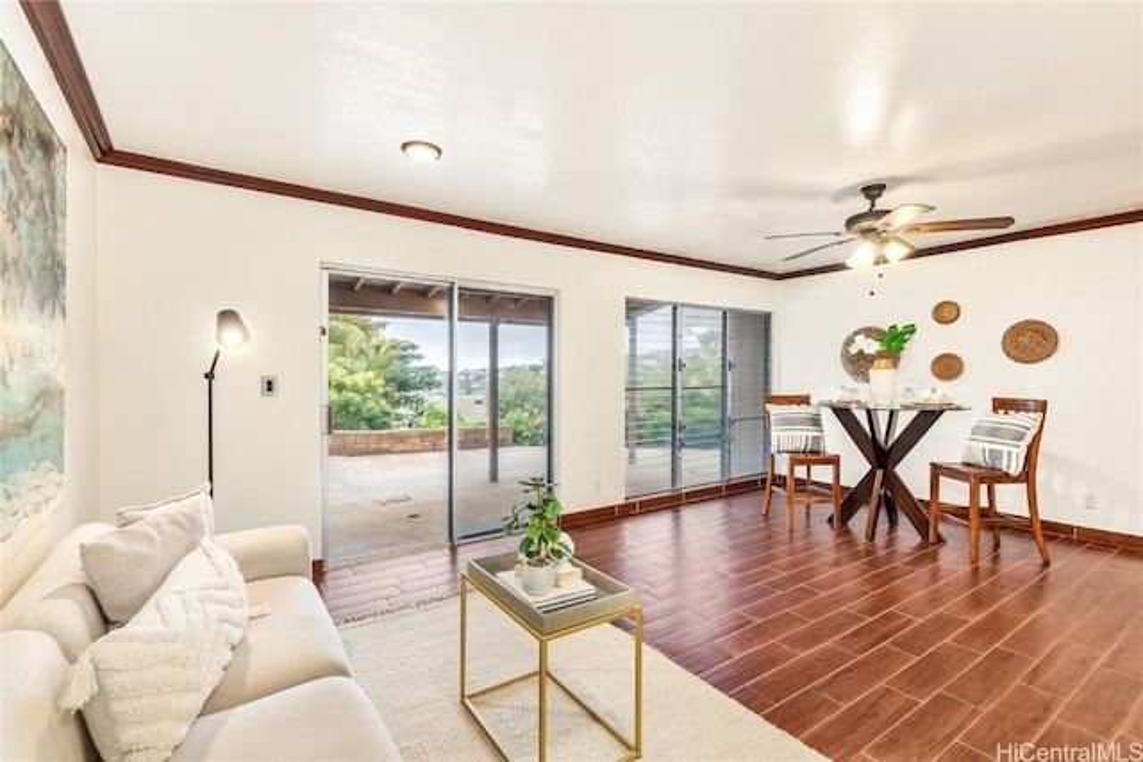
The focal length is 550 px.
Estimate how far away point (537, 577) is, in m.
1.881
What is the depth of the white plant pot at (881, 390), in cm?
437.9
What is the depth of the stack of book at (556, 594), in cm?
187.6
